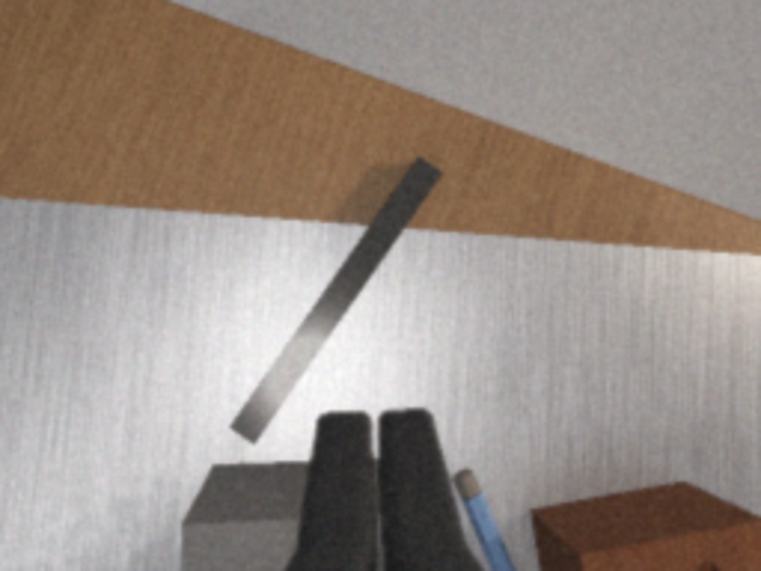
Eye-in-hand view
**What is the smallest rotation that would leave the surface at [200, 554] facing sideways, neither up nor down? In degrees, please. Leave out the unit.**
90

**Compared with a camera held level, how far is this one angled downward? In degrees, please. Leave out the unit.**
84

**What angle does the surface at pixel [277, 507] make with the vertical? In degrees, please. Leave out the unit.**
1

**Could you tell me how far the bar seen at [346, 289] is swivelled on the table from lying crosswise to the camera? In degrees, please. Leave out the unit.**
55

